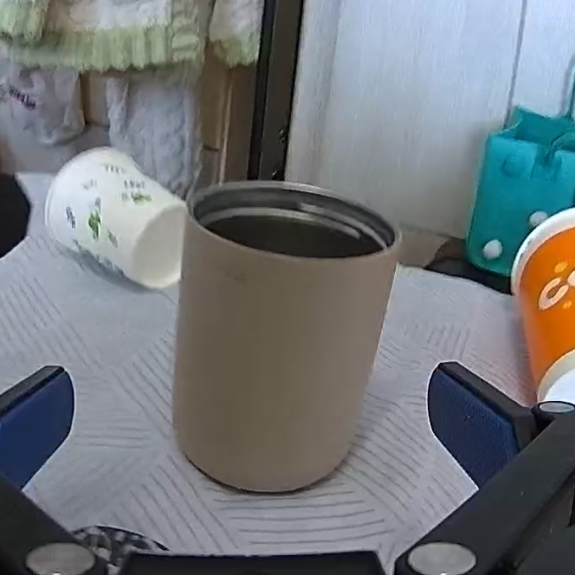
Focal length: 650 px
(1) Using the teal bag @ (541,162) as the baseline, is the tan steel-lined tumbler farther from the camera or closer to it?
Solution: Closer.
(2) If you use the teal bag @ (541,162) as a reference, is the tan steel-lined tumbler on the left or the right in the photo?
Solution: Left.
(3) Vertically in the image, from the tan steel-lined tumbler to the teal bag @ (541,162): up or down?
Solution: Up.
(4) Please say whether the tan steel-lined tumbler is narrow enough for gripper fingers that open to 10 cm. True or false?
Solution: True.
